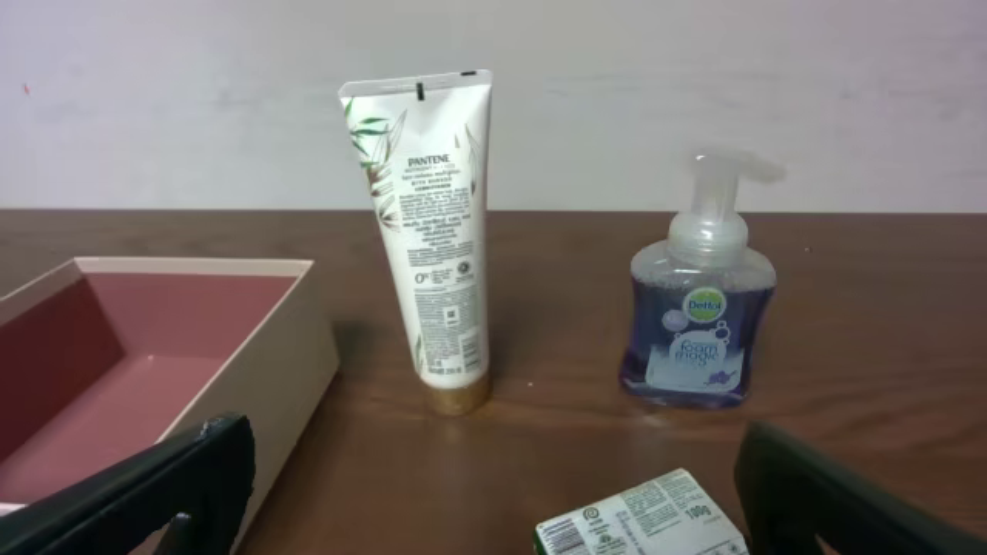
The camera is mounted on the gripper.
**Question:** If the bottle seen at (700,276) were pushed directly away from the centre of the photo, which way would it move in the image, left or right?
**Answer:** Right

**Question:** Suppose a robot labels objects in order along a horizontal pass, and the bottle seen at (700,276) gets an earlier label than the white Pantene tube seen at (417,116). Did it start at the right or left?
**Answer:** Right

